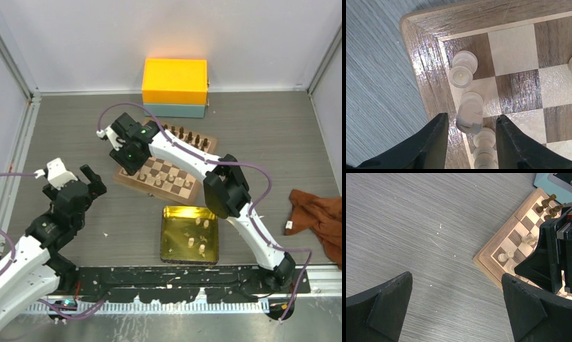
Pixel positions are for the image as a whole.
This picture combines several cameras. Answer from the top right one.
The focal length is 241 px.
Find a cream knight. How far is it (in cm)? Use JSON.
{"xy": [469, 113], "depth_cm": 14.9}
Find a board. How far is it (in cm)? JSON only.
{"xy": [521, 3], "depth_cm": 14.9}
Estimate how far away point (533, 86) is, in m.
0.169
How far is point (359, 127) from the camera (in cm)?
21.7
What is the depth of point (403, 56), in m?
0.191
